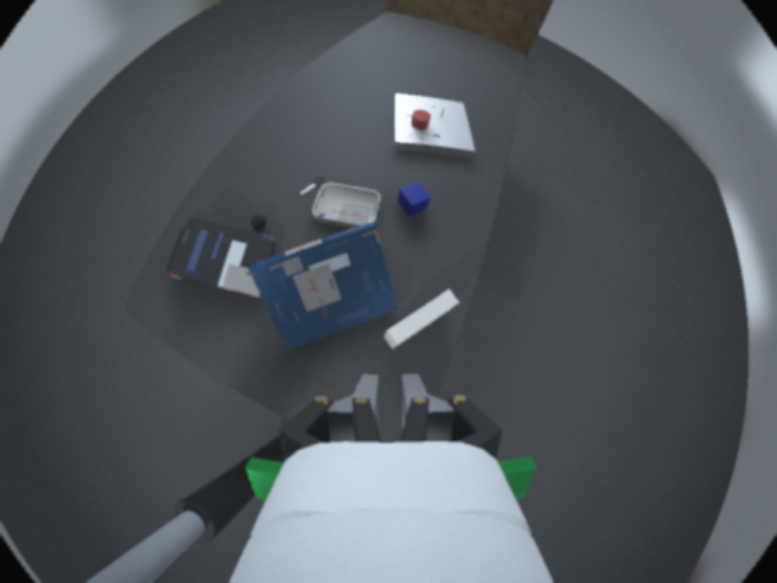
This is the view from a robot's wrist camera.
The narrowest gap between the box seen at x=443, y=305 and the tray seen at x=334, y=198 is 16.7 cm.
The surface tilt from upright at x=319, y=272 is 50°.
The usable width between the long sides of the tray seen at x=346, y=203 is 7.1 cm.
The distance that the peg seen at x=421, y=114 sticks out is 2.8 cm.
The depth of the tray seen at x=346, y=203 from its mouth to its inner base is 1.3 cm.
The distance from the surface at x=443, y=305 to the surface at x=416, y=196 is 20.0 cm.
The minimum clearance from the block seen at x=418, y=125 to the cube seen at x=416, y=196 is 11.4 cm.
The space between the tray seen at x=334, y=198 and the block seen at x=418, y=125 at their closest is 13.0 cm.
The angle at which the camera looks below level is 73°.
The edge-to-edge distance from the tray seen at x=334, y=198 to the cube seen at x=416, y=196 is 3.2 cm.
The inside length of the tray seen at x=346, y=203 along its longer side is 10.6 cm.
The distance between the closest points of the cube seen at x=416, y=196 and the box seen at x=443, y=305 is 15.8 cm.
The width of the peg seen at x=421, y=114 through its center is 4.1 cm.
